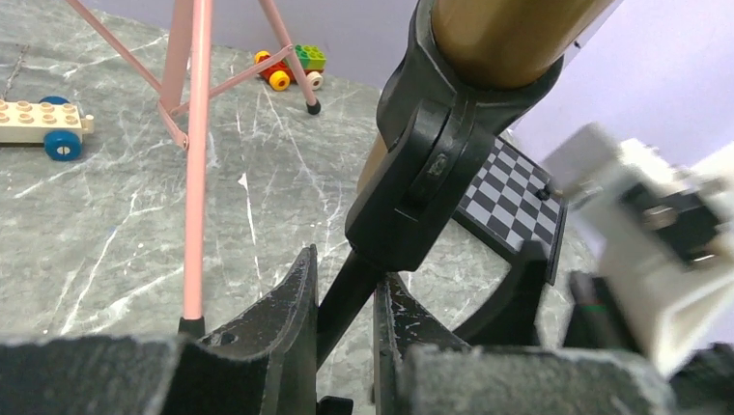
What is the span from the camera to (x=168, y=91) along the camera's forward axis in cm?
40.0

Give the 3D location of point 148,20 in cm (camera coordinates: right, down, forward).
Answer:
(-30.5, -26.0, 58.4)

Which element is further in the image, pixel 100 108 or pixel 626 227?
pixel 100 108

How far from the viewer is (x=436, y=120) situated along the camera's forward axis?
9.2cm

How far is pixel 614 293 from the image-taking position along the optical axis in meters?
0.146

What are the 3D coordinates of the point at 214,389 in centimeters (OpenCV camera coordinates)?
(-1.2, 1.4, 3.3)

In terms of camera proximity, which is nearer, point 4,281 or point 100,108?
point 4,281

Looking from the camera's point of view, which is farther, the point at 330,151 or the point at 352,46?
the point at 352,46

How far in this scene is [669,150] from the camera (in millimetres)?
669

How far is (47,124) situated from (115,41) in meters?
0.098

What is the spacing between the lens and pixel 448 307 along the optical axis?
0.475 m

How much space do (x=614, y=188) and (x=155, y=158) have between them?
430 mm

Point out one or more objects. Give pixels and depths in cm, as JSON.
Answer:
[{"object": "black mic stand", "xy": [416, 175], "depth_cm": 9.3}]

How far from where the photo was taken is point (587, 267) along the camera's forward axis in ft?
2.204

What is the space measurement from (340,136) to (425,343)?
549mm

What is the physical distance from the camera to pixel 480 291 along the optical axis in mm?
516

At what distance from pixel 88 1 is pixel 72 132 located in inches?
11.19

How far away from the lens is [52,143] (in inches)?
14.37
